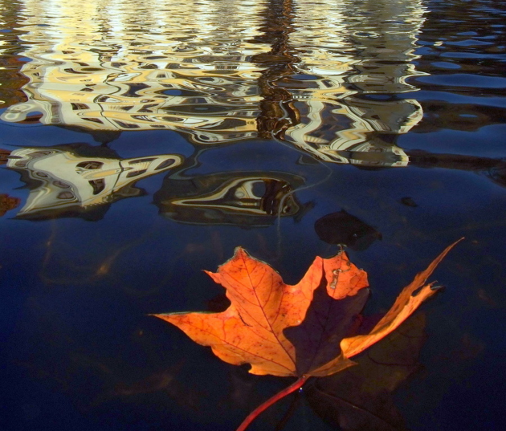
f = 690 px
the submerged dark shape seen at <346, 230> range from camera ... 43.6 cm
